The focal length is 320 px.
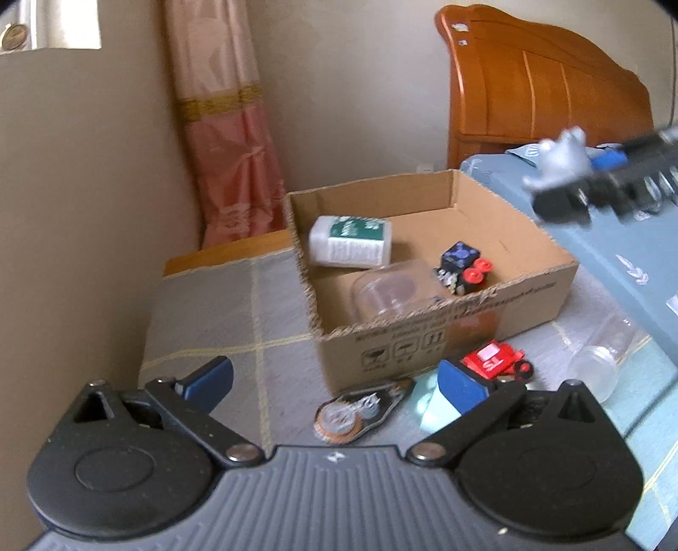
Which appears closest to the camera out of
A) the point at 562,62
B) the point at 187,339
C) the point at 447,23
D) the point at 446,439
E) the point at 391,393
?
the point at 446,439

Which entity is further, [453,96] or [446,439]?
[453,96]

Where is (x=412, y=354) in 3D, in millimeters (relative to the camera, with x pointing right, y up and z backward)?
(60, -55, -237)

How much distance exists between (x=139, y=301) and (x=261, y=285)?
0.706 ft

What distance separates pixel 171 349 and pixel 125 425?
10.34 inches

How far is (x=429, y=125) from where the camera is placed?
1.138 m

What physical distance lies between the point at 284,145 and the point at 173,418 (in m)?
1.156

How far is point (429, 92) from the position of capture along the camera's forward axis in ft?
3.423

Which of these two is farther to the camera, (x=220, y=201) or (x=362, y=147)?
(x=362, y=147)

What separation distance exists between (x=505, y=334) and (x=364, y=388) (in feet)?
0.468

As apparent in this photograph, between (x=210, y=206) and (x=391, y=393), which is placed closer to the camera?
(x=391, y=393)

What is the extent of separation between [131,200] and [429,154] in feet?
3.814

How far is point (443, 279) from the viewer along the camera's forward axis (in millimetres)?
305

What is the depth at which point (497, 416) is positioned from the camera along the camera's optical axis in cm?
7.2

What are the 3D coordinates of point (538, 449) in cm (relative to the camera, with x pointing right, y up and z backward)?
(4.5, -3.7, -5.2)

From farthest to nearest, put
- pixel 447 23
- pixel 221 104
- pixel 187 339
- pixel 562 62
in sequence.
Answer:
1. pixel 562 62
2. pixel 447 23
3. pixel 221 104
4. pixel 187 339

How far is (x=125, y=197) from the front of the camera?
402mm

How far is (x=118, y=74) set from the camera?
0.347 m

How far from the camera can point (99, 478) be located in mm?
40

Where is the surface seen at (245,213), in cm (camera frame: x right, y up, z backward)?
(-24.0, 18.9, -80.3)

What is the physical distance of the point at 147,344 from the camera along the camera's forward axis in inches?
11.76

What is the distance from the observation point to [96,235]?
12.33 inches

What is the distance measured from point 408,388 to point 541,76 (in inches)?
55.68
